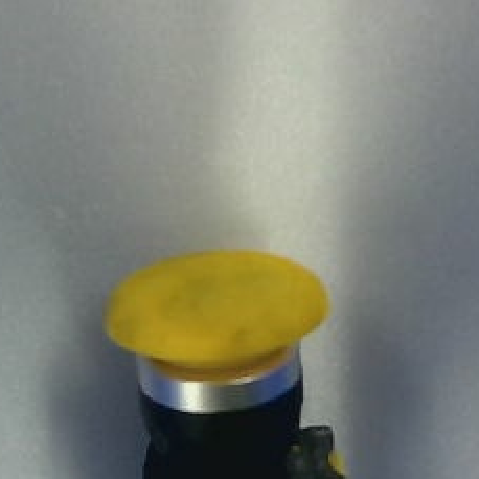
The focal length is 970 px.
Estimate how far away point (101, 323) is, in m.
0.20
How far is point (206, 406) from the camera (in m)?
0.17
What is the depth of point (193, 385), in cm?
16.6
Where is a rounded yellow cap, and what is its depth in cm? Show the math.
Location: (214, 308)
Edges: (105, 310), (327, 310)
Apparent size = 327 - 105 = 222 px
Real size ≈ 4.0 cm
Distance from the camera = focal length * real size / apparent size = 970 * 4.0 / 222 = 17.5 cm
